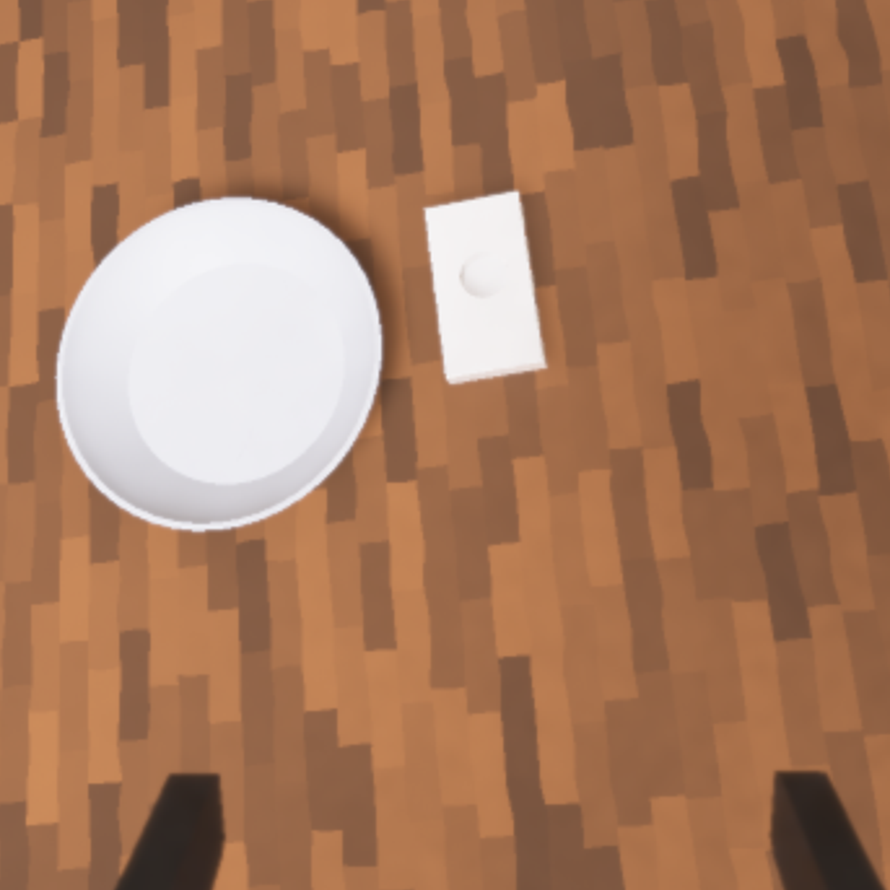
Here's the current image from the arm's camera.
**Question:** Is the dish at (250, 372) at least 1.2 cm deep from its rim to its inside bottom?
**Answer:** Yes

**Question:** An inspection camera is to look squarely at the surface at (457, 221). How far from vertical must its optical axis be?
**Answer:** 0°

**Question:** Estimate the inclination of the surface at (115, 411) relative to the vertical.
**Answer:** 46°

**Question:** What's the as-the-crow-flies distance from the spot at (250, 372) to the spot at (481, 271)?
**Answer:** 8.9 cm

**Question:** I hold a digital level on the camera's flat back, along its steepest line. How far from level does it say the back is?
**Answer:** 16°

